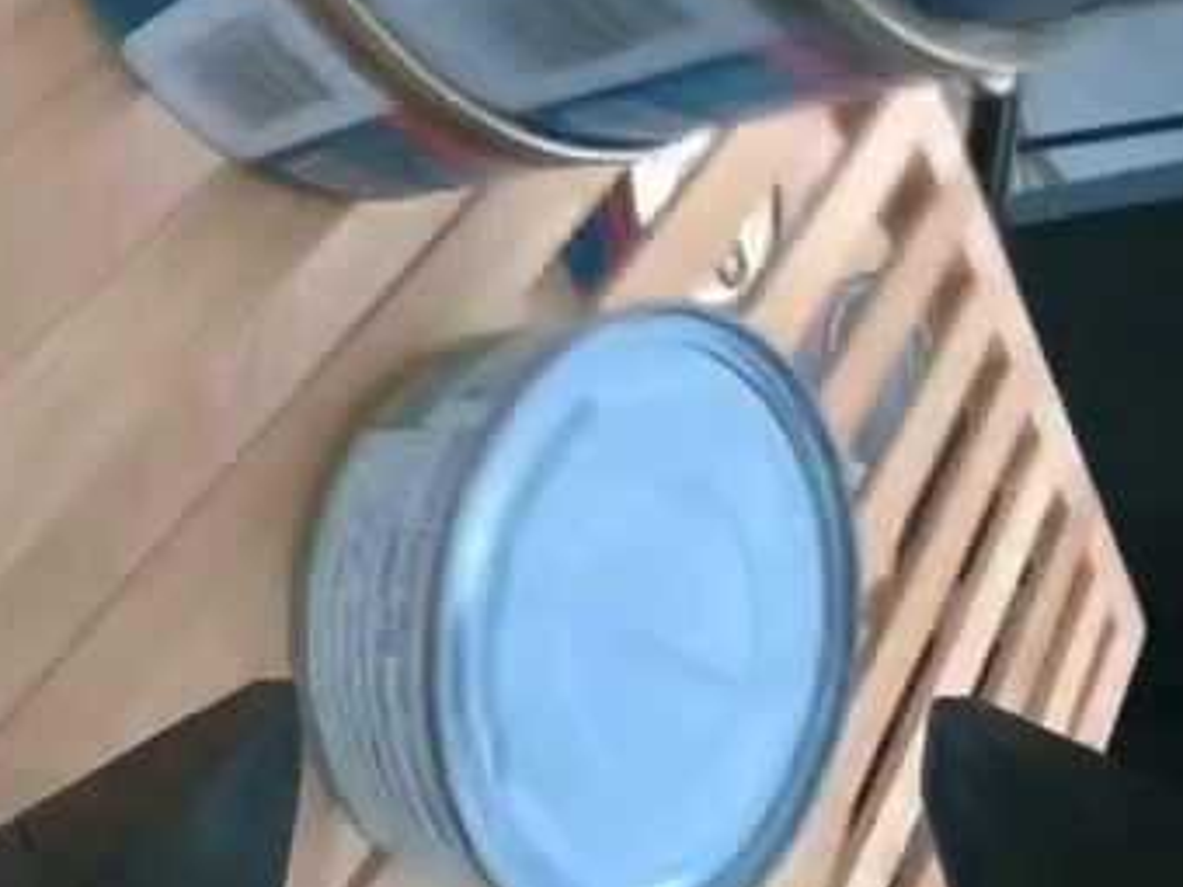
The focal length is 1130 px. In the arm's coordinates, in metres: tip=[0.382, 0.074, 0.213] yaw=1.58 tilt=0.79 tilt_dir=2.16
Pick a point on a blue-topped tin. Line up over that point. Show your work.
Blue-topped tin: pixel (600, 617)
Going straight down, the gripper lands at: (477, 702)
Gap right in the picture: about 0.019 m
Gap up in the picture: about 0.010 m
Picture right, in the arm's axes = (cos(yaw), sin(yaw)) = (cos(1.58), sin(1.58)) = (-0.009, 1.000)
Picture up, in the arm's axes = (-sin(yaw), cos(yaw)) = (-1.000, -0.009)
Move = gap right * picture right + gap up * picture up = 0.019 * (-0.009, 1.000) + 0.010 * (-1.000, -0.009) = (-0.010, 0.019) m
New position = tip + move = (0.382, 0.074) + (-0.010, 0.019) = (0.372, 0.093) m
Distance to move = sqrt((-0.010)^2 + 0.019^2) = 0.021 m
Lined up to begin with (within 0.02 m)? 0.021 >= 0.02, so no
